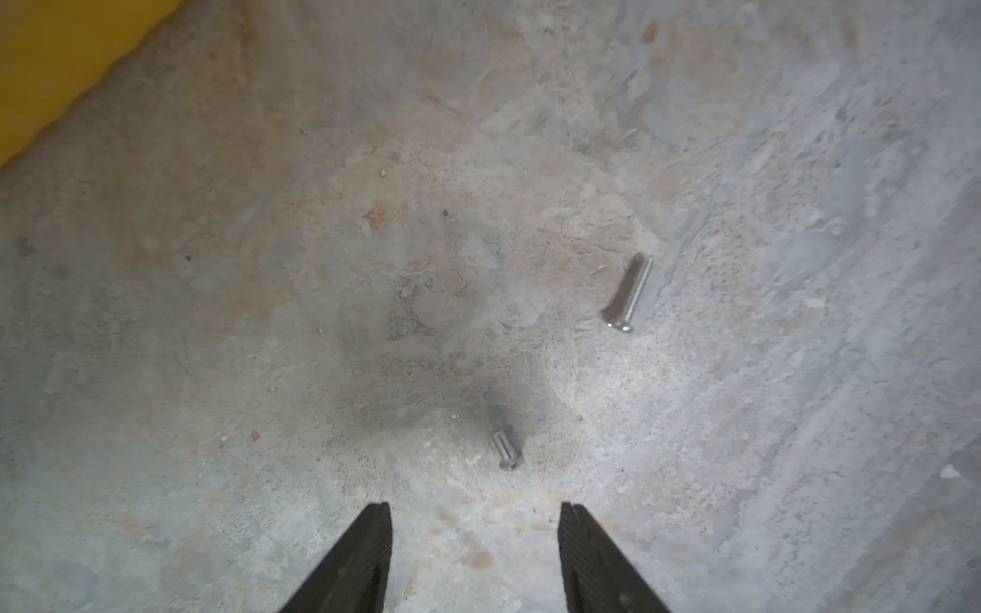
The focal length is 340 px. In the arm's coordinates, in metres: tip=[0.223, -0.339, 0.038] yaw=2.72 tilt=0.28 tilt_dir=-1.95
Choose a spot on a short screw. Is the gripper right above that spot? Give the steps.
Short screw: at (506, 450)
Where the gripper would land: (479, 463)
Error right in the picture: about 0.009 m
Error up in the picture: about 0.004 m
Picture right, in the arm's axes = (cos(yaw), sin(yaw)) = (cos(2.72), sin(2.72)) = (-0.912, 0.409)
Picture up, in the arm's axes = (-sin(yaw), cos(yaw)) = (-0.409, -0.912)
Move = error right * picture right + error up * picture up = 0.009 * (-0.912, 0.409) + 0.004 * (-0.409, -0.912) = (-0.010, 0.000) m
Target = tip + move = (0.223, -0.339) + (-0.010, 0.000) = (0.213, -0.339) m
Length of the move = sqrt((-0.010)^2 + 0.000^2) = 0.010 m
Lined up (within 0.02 m)? 0.010 < 0.02, so yes
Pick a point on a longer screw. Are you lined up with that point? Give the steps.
Longer screw: at (628, 292)
Where the gripper would land: (479, 463)
Error right in the picture: about 0.047 m
Error up in the picture: about 0.055 m
Picture right, in the arm's axes = (cos(yaw), sin(yaw)) = (cos(2.72), sin(2.72)) = (-0.912, 0.409)
Picture up, in the arm's axes = (-sin(yaw), cos(yaw)) = (-0.409, -0.912)
Move = error right * picture right + error up * picture up = 0.047 * (-0.912, 0.409) + 0.055 * (-0.409, -0.912) = (-0.065, -0.031) m
Target = tip + move = (0.223, -0.339) + (-0.065, -0.031) = (0.158, -0.370) m
Length of the move = sqrt((-0.065)^2 + (-0.031)^2) = 0.072 m
Lined up (within 0.02 m)? 0.072 >= 0.02, so no
